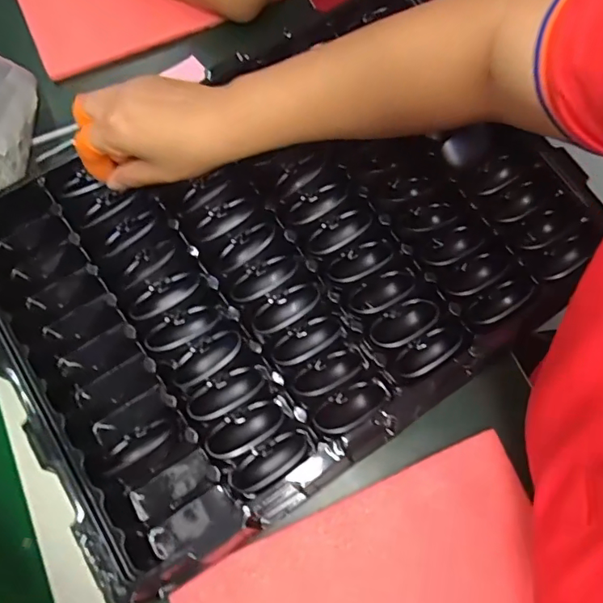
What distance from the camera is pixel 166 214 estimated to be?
42.7 cm

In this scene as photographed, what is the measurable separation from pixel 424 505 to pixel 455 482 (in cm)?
2.9

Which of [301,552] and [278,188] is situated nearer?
[301,552]

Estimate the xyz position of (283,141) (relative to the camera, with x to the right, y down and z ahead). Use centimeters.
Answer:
(-1.0, -11.9, 37.6)

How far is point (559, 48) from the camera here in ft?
0.848

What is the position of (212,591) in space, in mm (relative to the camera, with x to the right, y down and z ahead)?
(-60, 205, 353)

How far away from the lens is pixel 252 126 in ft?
1.218

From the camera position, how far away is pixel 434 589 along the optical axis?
344mm

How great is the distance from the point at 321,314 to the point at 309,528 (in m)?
0.161

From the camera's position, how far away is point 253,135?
375mm

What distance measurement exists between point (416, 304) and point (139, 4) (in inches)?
16.81

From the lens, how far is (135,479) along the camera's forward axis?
0.388 meters

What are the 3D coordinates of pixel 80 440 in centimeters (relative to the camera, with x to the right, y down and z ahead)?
(-15.4, 10.1, 37.4)

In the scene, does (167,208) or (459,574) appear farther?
(167,208)

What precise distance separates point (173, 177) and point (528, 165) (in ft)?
0.969

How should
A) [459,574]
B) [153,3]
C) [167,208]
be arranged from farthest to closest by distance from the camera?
[153,3] > [167,208] > [459,574]

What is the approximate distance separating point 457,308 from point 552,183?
0.148 meters

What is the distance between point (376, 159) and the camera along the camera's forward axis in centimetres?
43.2

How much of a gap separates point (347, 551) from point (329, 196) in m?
0.284

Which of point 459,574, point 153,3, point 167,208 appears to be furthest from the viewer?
point 153,3

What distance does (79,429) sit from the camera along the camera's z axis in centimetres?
38.2

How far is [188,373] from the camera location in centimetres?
39.3
